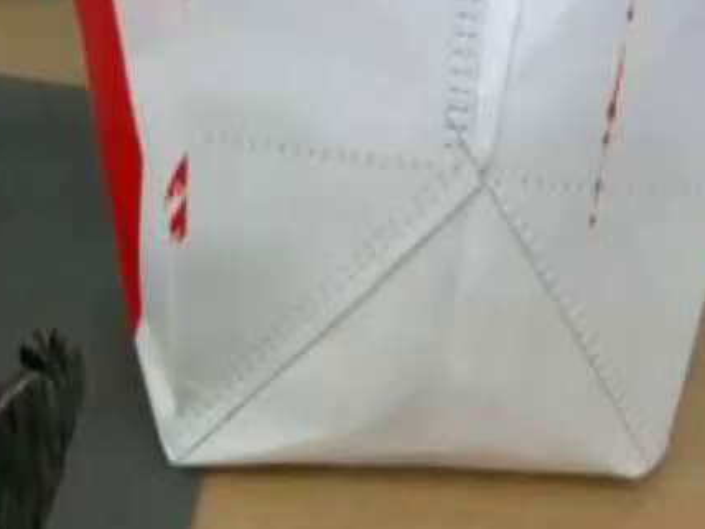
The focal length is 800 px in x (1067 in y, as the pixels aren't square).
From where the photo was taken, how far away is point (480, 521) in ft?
0.966

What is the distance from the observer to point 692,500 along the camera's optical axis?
318 millimetres

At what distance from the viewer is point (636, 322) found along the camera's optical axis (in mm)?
300

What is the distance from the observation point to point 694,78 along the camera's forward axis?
0.916 ft

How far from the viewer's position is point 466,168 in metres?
0.274

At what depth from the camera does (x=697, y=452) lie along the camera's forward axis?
0.341 meters

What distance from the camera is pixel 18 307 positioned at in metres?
0.370

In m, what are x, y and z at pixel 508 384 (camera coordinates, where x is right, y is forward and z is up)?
(0.058, 0.296, -0.034)

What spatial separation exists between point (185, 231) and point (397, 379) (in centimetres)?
8.5

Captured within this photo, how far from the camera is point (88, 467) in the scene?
0.295 metres

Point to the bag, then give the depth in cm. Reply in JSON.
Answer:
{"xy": [414, 104], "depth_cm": 26.9}

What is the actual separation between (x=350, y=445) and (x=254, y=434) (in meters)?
0.035

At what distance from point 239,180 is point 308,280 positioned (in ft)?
0.114

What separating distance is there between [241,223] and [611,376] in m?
0.145

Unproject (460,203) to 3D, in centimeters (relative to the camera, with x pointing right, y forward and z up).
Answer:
(3.7, 27.7, 1.5)
